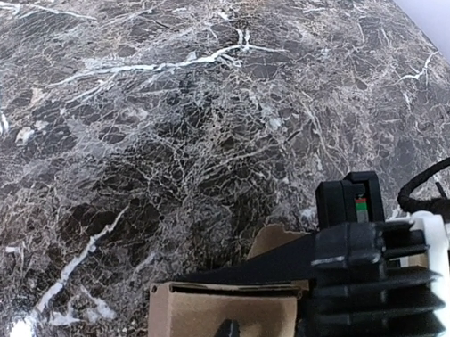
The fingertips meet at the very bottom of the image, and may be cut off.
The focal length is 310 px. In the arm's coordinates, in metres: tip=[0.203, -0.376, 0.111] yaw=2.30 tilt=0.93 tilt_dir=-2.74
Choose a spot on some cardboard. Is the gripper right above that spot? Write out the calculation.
Cardboard: at (188, 311)
Going straight down, the gripper lands at: (267, 332)
Offset right in the image ≈ -0.027 m
Offset up in the image ≈ 0.007 m
Image right, in the arm's axes = (cos(yaw), sin(yaw)) = (cos(2.30), sin(2.30)) = (-0.666, 0.746)
Image up, in the arm's axes = (-sin(yaw), cos(yaw)) = (-0.746, -0.666)
Move = offset right · image right + offset up · image up = -0.027 · (-0.666, 0.746) + 0.007 · (-0.746, -0.666) = (0.013, -0.025) m
New position = tip + move = (0.203, -0.376) + (0.013, -0.025) = (0.216, -0.401) m
Distance to move = √(0.013² + (-0.025)²) = 0.028 m
Lined up (within 0.02 m)? 0.028 ≥ 0.02, so no
